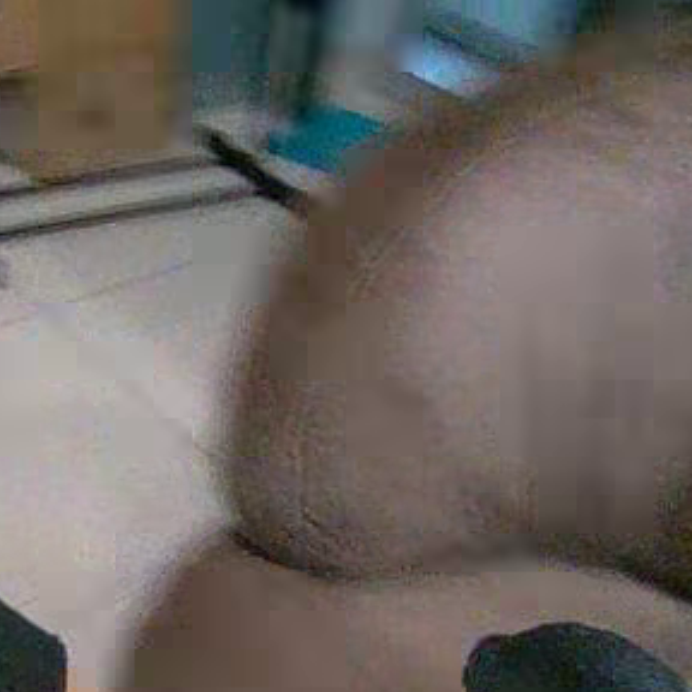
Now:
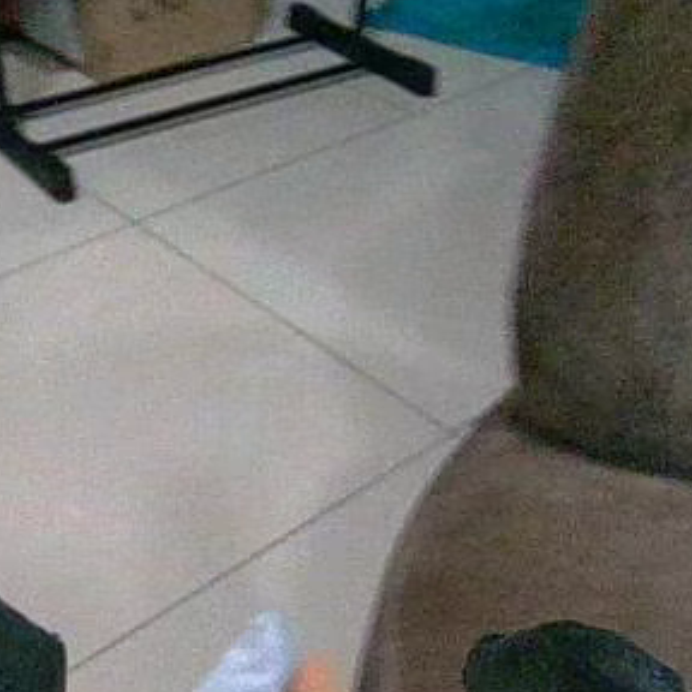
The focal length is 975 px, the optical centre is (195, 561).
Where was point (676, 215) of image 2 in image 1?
[291, 437]
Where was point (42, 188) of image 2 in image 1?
out of view
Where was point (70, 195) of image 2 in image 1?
out of view
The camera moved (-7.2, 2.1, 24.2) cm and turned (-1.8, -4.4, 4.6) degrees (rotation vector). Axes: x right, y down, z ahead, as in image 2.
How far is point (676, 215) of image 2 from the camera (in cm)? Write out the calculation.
In image 1: (291, 437)
Lens distortion: small
Corrected for the turn = (291, 437) rotated by (1.8, 4.4, -4.6) degrees = (356, 394)
Shift in x = 356 − 676 = -320 px
Pixels from centre = 356 − 195 = 161 px
Depth = (focal length × move right − pixels from centre × move ahead) ÷ shift = (975 × (-7.2) − 161 × 24.2) ÷ (-320) = (-7020 − 3896.2) ÷ (-320) = -10916.2 ÷ (-320) = 34.1 cm
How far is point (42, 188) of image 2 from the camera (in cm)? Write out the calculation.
In image 1: out of view, so can't triangulate
Estimated depth ≈ 130.6 cm
